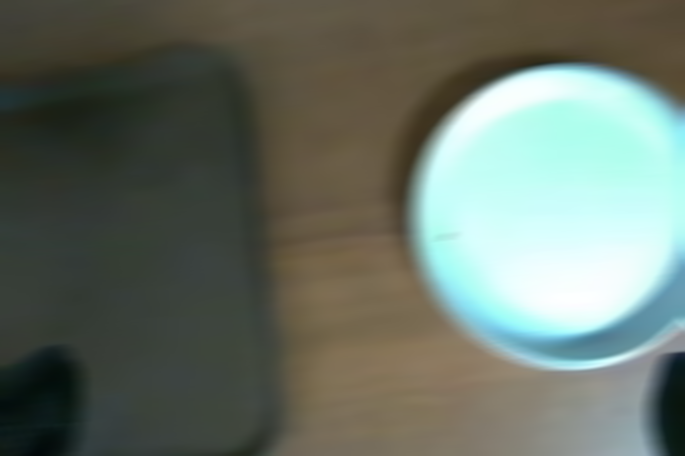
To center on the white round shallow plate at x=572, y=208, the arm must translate right.
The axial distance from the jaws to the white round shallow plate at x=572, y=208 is 27.6 cm.
